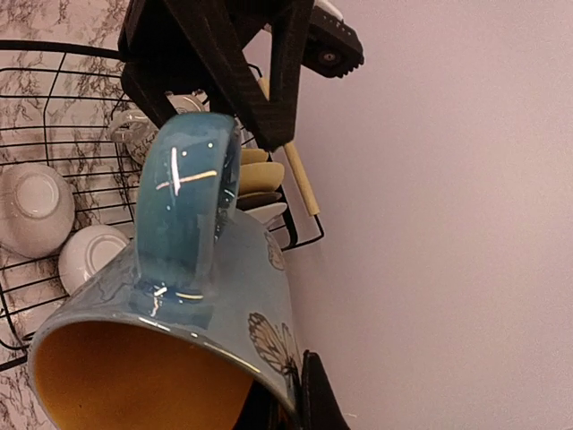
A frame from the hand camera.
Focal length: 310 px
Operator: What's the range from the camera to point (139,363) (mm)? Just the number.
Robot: 109
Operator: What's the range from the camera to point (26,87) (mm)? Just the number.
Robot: 338
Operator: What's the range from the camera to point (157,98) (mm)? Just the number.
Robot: 141
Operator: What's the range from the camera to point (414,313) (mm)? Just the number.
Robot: 497
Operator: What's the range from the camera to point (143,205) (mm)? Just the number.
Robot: 64
